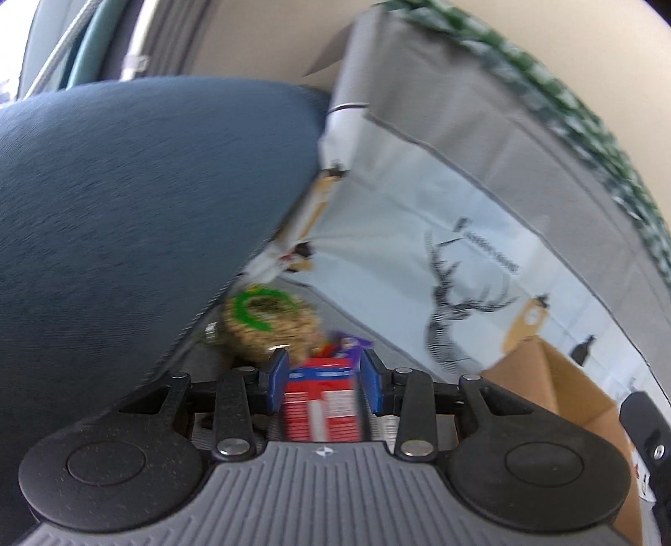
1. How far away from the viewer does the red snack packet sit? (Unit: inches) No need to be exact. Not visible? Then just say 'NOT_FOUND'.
Roughly 9 inches
